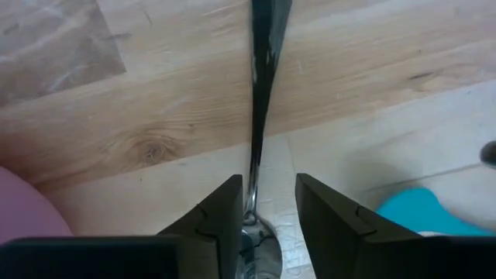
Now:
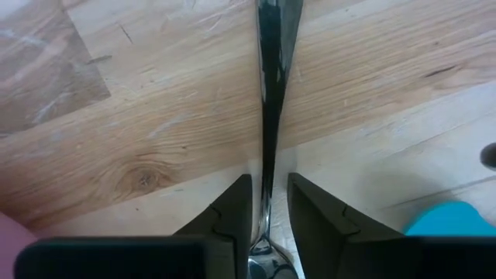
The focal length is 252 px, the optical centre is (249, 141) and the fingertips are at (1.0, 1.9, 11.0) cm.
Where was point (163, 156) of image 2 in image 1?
[170, 131]
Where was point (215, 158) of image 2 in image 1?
[218, 137]
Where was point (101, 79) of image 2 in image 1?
[119, 55]
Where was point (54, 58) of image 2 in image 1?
[74, 30]
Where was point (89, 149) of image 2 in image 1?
[100, 121]
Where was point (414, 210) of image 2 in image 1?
[385, 194]
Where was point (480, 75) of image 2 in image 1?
[452, 82]
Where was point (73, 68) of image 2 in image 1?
[92, 42]
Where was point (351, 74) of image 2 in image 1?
[345, 72]
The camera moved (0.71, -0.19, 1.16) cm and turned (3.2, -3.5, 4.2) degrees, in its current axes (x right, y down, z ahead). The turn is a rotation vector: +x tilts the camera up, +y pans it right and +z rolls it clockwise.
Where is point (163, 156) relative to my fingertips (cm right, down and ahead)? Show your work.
Match in image 1: (170, 131)
Lens distortion: small
Corrected for the turn = (170, 131) rotated by (-3.2, 3.5, -4.2) degrees = (187, 150)
Shift in x = 187 − 163 = 24 px
Pixels from centre = 187 − 249 = -62 px
Depth = (focal length × move right − pixels from centre × move ahead) ÷ shift = (252 × 0.71 − (-62) × 1.16) ÷ 24 = (178.92 − (-71.92)) ÷ 24 = 250.84 ÷ 24 = 10.5 cm
Right of the camera = (x − centre x) × depth ÷ focal length = (163 − 249) × 10.5 ÷ 252 = -3.6 cm
Down from the camera = (y − centre y) × depth ÷ focal length = (156 − 141) × 10.5 ÷ 252 = 0.6 cm
From the fingertips = (right, down, depth) − fingertips = (-3.6, 0.6, 10.5) − (1.0, 1.9, 11.0) = (-4.6, -1.3, -0.5) cm
Between the fingers? maybe
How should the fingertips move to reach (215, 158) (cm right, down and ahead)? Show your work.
Match in image 1: (218, 137)
Lens distortion: small
Corrected for the turn = (218, 137) rotated by (-3.2, 3.5, -4.2) degrees = (234, 153)
Shift in x = 234 − 215 = 19 px
Pixels from centre = 234 − 249 = -15 px
Depth = (focal length × move right − pixels from centre × move ahead) ÷ shift = (252 × 0.71 − (-15) × 1.16) ÷ 19 = (178.92 − (-17.4)) ÷ 19 = 196.32 ÷ 19 = 10.3 cm
Right of the camera = (x − centre x) × depth ÷ focal length = (215 − 249) × 10.3 ÷ 252 = -1.4 cm
Down from the camera = (y − centre y) × depth ÷ focal length = (158 − 141) × 10.3 ÷ 252 = 0.7 cm
From the fingertips = (right, down, depth) − fingertips = (-1.4, 0.7, 10.3) − (1.0, 1.9, 11.0) = (-2.4, -1.2, -0.7) cm
Between the fingers? maybe
